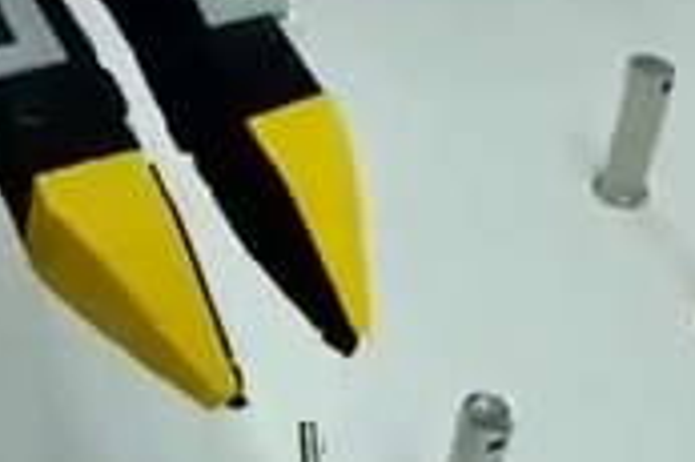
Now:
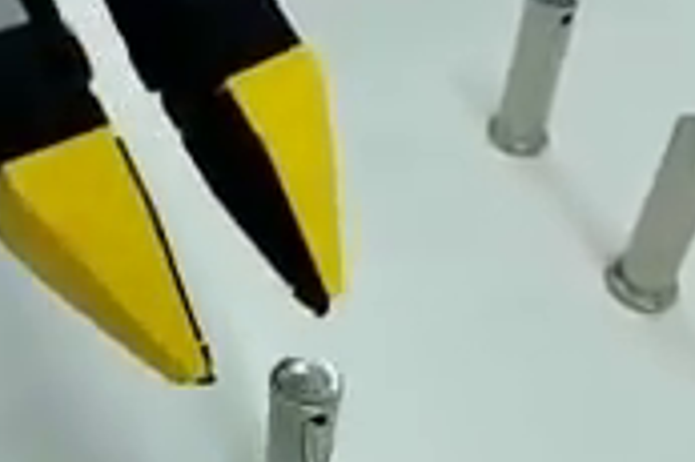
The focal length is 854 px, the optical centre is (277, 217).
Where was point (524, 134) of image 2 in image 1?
[627, 189]
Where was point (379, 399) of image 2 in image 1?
[512, 426]
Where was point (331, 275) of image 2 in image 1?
moved
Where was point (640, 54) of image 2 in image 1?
out of view
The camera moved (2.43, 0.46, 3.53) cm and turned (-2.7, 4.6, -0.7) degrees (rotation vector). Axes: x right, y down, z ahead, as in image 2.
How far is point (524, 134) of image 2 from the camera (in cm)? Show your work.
Match in image 1: (627, 189)
Lens distortion: too large to triangulate
Estimated depth ≈ 32.1 cm
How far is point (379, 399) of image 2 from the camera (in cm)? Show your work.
Match in image 1: (512, 426)
Lens distortion: too large to triangulate
Estimated depth ≈ 23.1 cm
